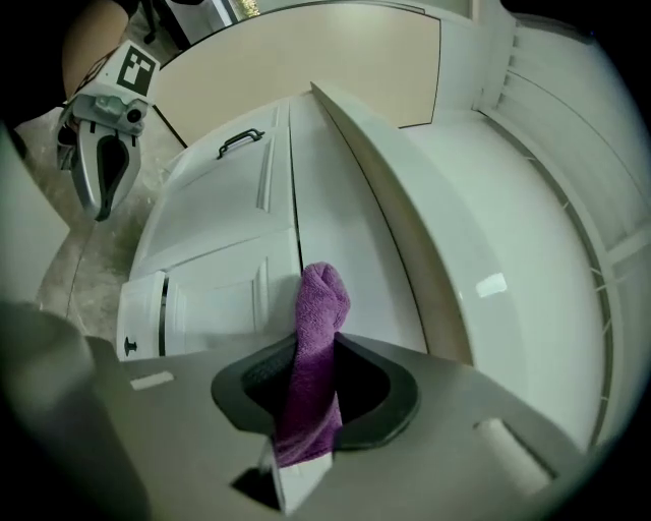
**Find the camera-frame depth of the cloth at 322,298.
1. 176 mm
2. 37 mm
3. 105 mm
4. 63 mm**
3

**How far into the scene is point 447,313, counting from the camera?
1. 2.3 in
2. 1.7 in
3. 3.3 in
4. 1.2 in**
3

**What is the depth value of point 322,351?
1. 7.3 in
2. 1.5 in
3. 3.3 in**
3

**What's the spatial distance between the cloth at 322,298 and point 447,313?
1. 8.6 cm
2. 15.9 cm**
1

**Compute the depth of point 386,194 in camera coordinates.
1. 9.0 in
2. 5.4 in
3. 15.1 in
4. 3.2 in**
2

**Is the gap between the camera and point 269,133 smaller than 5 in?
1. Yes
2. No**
2

